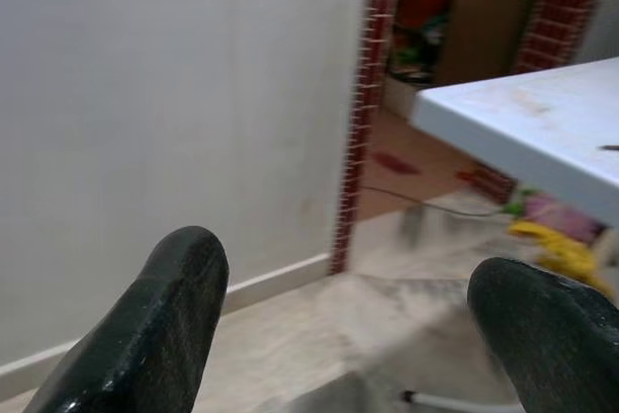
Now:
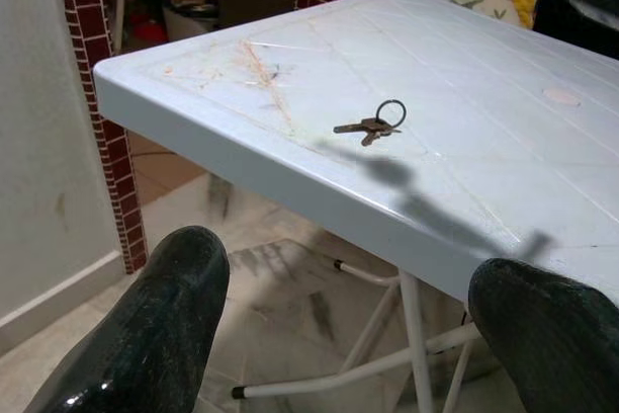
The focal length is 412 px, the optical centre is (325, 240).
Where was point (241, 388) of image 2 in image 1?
[411, 392]
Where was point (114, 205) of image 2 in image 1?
[340, 215]
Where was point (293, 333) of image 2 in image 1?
[465, 361]
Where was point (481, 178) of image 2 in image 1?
out of view
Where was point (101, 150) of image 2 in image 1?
[347, 169]
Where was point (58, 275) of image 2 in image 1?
[286, 260]
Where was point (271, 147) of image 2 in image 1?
[555, 150]
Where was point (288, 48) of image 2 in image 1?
[549, 95]
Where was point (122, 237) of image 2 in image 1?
[337, 242]
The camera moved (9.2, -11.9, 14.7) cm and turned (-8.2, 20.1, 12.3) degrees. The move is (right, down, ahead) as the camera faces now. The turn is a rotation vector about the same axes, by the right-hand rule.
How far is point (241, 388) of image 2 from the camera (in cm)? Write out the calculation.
Match in image 1: (411, 392)
Lens distortion: small
Corrected for the turn = (411, 392) rotated by (8.2, -20.1, -12.3) degrees = (288, 320)
Disparity in y = 320 - 388 = -68 px
Pixels from centre = 320 - 240 = 80 px
Depth = (focal length × move down - pixels from centre × move ahead) / disparity = (412 × (-11.9) - 80 × 14.7) / (-68) = (-4902.8 - 1176) / (-68) = -6078.8 / (-68) = 89.4 cm
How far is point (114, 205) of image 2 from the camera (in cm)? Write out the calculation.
Match in image 1: (340, 215)
Lens distortion: small
Corrected for the turn = (340, 215) rotated by (8.2, -20.1, -12.3) degrees = (178, 165)
Disparity in x = 178 - 114 = 64 px
Pixels from centre = 178 - 325 = -147 px
Depth = (focal length × move right - pixels from centre × move ahead) / disparity = (412 × 9.2 - (-147) × 14.7) / 64 = (3790.4 - (-2160.9)) / 64 = 5951.3 / 64 = 93.0 cm
